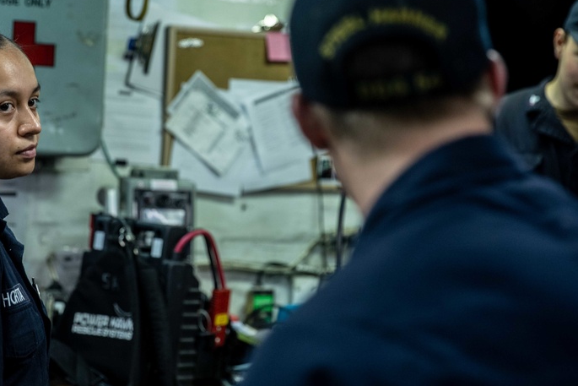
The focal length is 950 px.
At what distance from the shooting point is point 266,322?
3644mm

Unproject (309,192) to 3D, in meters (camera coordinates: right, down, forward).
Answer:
(0.08, 0.00, 3.94)

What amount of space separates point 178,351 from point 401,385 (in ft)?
7.96

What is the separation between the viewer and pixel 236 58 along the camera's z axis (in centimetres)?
378

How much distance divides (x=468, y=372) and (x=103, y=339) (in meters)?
2.33

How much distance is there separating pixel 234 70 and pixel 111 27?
522 millimetres

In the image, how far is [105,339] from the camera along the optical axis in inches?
113

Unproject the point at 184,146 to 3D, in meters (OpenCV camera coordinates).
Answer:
(-0.42, -0.18, 3.74)

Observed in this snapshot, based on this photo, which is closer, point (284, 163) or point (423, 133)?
point (423, 133)

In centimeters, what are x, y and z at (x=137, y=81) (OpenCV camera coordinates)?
(-59, -43, 364)

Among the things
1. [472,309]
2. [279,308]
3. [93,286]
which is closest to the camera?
[472,309]

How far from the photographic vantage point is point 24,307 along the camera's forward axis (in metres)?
1.66

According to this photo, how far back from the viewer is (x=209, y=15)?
375 cm

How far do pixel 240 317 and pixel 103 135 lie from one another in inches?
36.0

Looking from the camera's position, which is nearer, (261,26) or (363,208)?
(363,208)

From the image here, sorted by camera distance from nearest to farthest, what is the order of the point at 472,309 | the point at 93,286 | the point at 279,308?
the point at 472,309, the point at 93,286, the point at 279,308

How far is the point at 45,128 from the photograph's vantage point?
3.25 meters

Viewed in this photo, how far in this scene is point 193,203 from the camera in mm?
3384

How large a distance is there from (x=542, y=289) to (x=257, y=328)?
2.93 meters

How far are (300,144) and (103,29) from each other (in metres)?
1.00

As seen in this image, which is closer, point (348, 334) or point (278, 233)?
point (348, 334)

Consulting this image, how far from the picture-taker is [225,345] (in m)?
3.19

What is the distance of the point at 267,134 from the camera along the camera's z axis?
3.84 m
